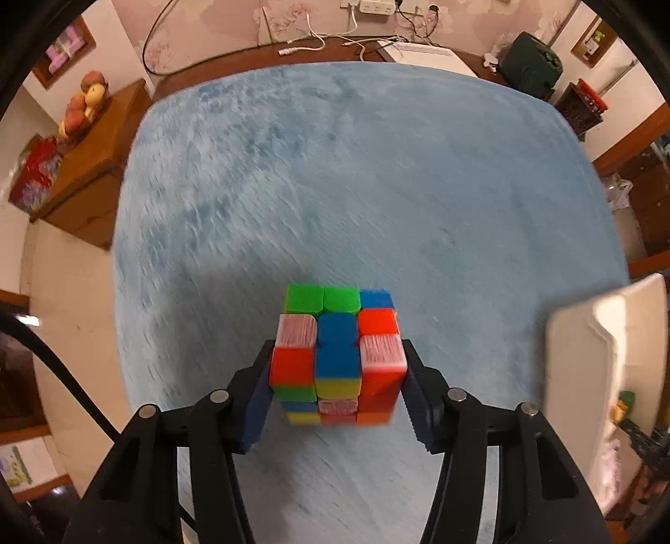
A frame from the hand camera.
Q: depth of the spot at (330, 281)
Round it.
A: approximately 17 cm
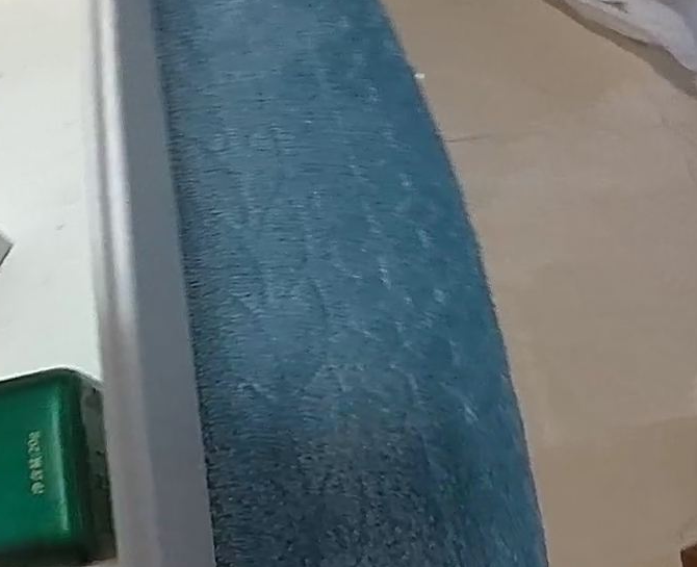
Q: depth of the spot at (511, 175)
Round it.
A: approximately 91 cm
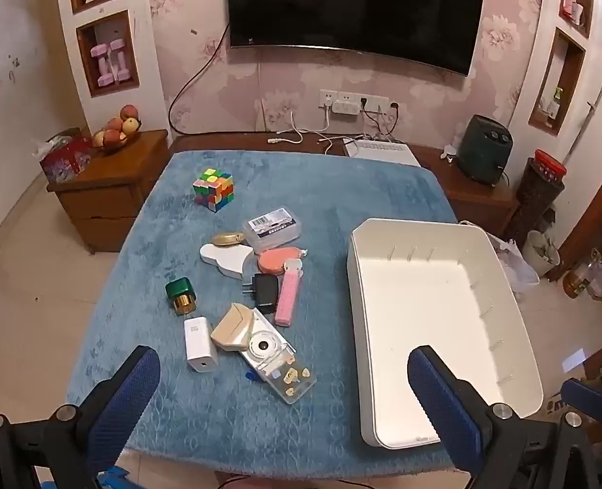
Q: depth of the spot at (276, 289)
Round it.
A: approximately 42 cm
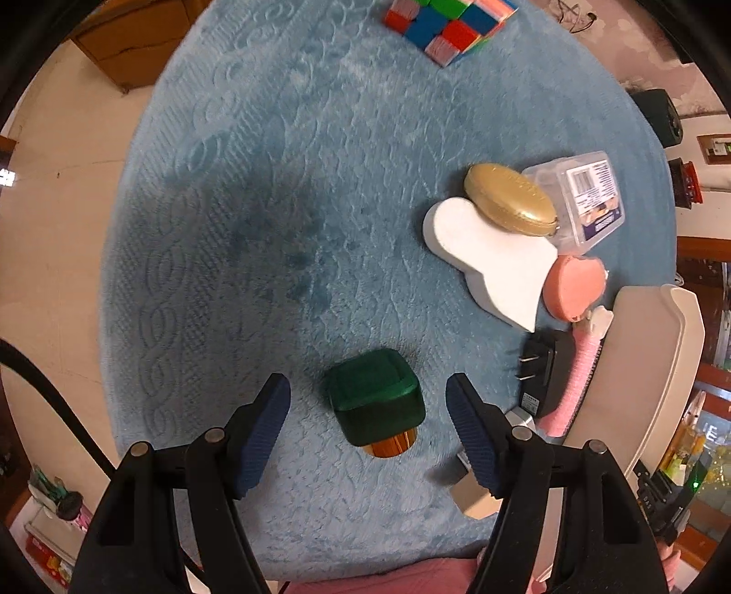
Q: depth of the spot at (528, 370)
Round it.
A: approximately 16 cm
